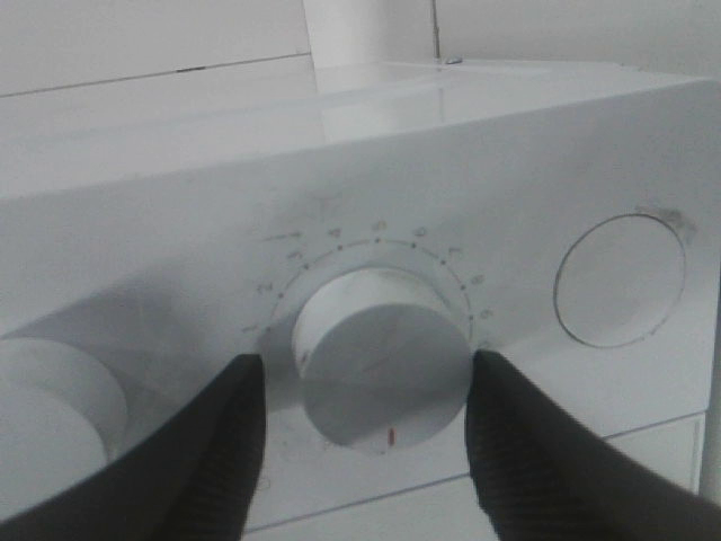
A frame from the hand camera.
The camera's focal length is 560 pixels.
If I drew a straight line from the surface at (160, 454) to the surface at (62, 325), how long would it be? [mm] A rough figure will do. Don't use digits. fifty-one millimetres
Give me the direct distance from the surface at (452, 263) to the surface at (586, 292). [mm] A rough figure will do. Don't use digits. thirty-six millimetres
Between the surface at (320, 423) and the surface at (406, 280), how far is it? [mm] A rough figure will do. Don't use digits. thirty-four millimetres
What's the distance from my viewpoint to the surface at (406, 280)? [mm] A rough figure will do. Don't use digits. one hundred eighteen millimetres
What's the camera depth reading for the surface at (452, 263)? [mm] A rough figure will do. Don't use digits. one hundred twenty-seven millimetres
How far away does the surface at (62, 325) sit from the point where this was shot? [mm] A rough figure will do. Don't use digits. one hundred fifteen millimetres
Pick the farther one: the surface at (585, 309) or the surface at (320, 423). the surface at (585, 309)
